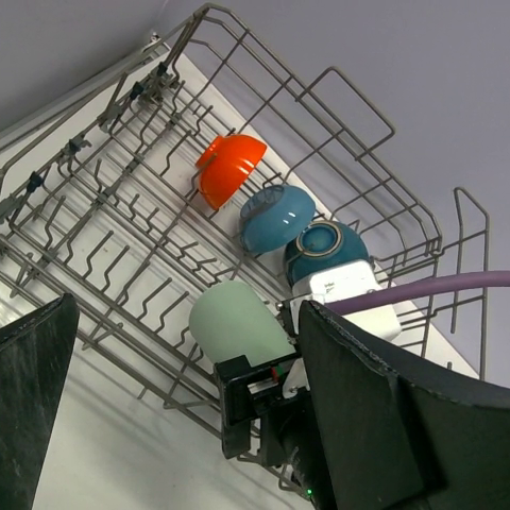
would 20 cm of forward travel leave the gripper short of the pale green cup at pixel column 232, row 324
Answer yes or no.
No
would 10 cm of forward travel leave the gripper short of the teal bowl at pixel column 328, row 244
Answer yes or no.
Yes
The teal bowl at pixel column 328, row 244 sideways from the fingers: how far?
17.0 cm right
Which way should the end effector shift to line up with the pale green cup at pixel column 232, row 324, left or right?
Right
